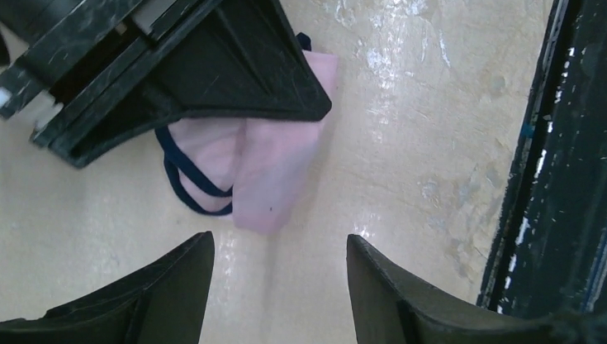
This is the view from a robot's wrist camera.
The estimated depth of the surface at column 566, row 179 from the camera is 23.5 cm.
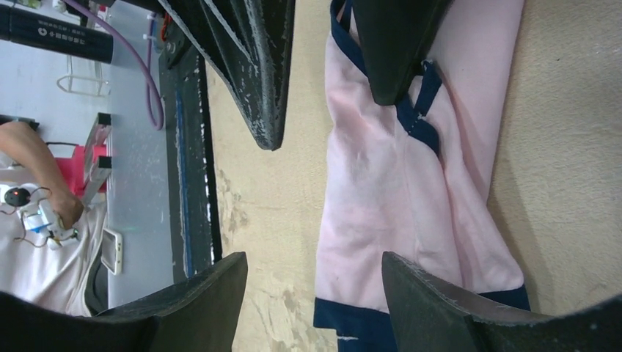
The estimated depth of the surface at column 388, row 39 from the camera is 14.0 cm.
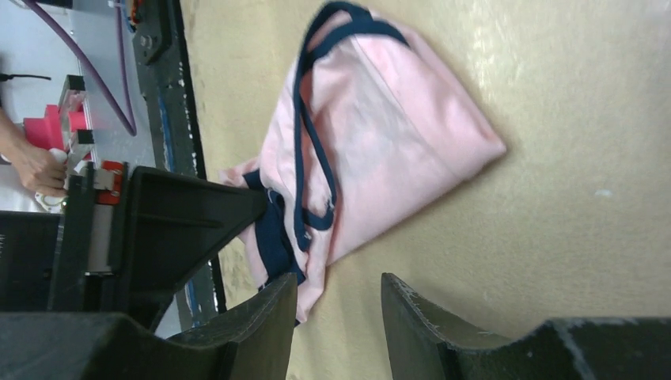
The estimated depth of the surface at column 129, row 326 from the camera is 3.5 cm.
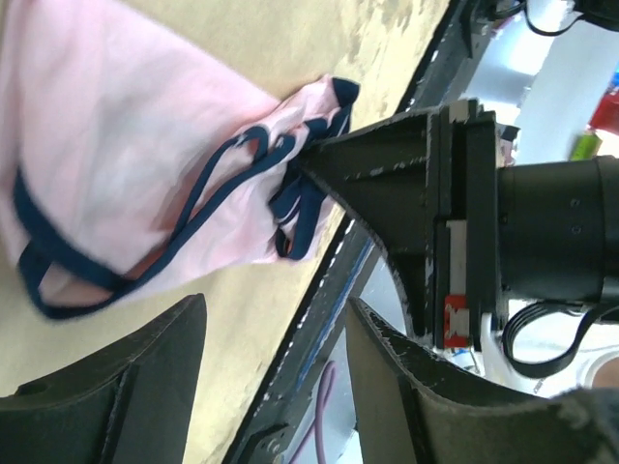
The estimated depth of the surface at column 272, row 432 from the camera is 39.3 cm.
